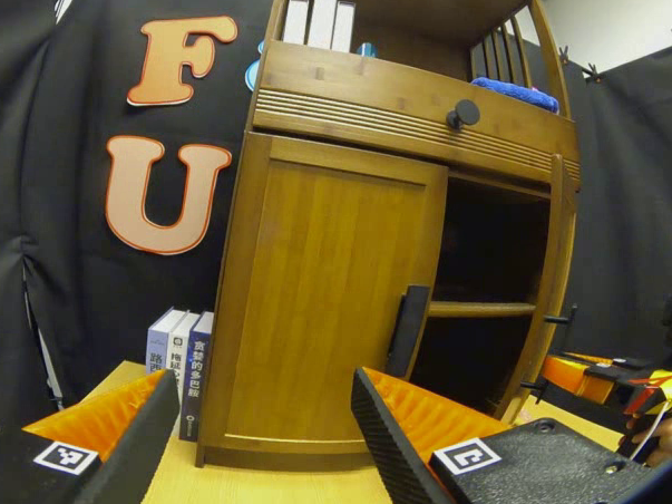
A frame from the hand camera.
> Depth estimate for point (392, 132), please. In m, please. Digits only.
0.438
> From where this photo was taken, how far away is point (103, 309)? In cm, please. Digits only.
81.3
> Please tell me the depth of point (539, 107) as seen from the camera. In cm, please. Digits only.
49.9
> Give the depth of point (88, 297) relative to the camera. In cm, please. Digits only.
79.6
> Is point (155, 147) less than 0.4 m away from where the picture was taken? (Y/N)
N
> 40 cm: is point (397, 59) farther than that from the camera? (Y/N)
Y
